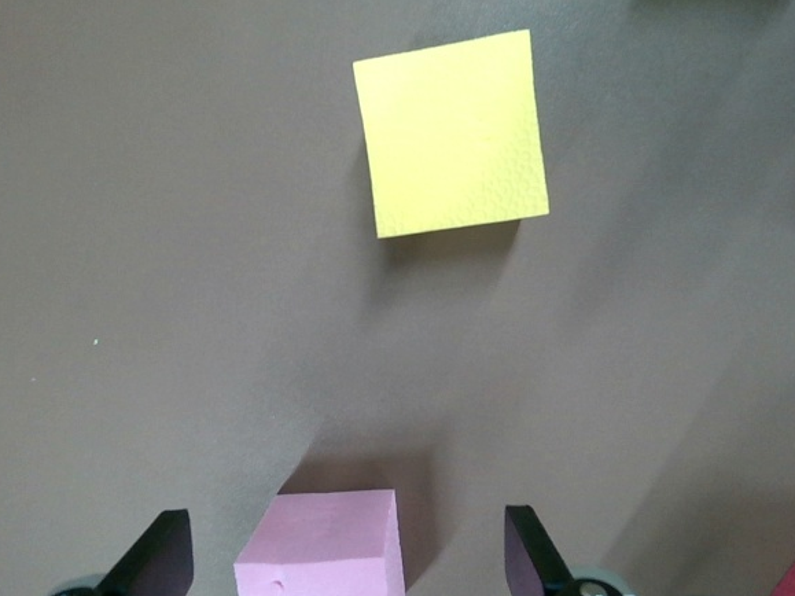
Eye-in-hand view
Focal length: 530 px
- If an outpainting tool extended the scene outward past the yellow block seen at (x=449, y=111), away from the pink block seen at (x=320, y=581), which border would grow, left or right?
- right
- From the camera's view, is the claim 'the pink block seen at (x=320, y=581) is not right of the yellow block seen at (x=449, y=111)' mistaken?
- no
